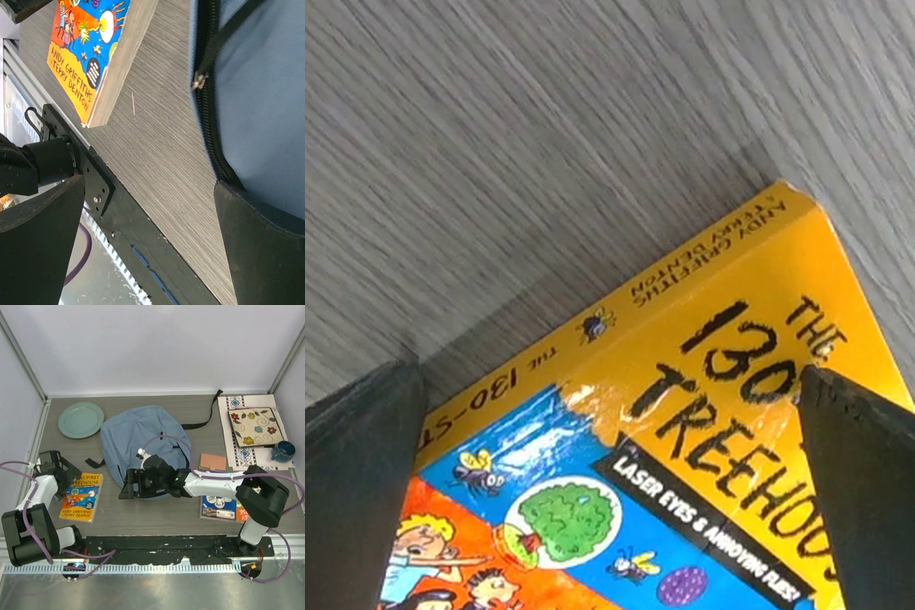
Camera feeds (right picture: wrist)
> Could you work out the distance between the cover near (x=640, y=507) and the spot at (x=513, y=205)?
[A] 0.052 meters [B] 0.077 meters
[B] 0.077 meters
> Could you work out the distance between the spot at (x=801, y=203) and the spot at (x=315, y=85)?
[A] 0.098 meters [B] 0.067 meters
[A] 0.098 meters
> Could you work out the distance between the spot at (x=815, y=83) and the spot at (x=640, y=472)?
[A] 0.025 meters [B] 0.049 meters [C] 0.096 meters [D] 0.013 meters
[C] 0.096 meters
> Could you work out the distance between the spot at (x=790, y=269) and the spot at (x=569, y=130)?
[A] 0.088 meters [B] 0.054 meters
[B] 0.054 meters
